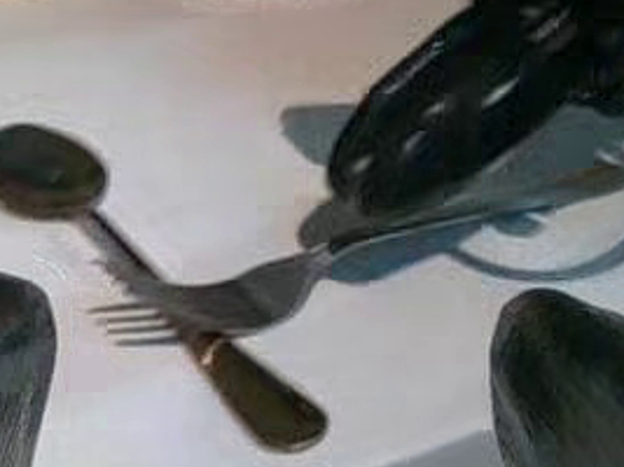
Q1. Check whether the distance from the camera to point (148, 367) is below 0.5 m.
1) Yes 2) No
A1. 1)

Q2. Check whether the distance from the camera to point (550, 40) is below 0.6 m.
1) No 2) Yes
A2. 2)

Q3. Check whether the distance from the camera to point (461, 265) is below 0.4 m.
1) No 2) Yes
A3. 2)

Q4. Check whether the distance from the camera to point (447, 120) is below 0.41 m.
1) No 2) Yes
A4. 2)

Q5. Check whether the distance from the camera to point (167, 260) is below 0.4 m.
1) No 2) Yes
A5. 2)

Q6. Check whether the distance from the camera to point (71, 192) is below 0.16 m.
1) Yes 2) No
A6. 2)

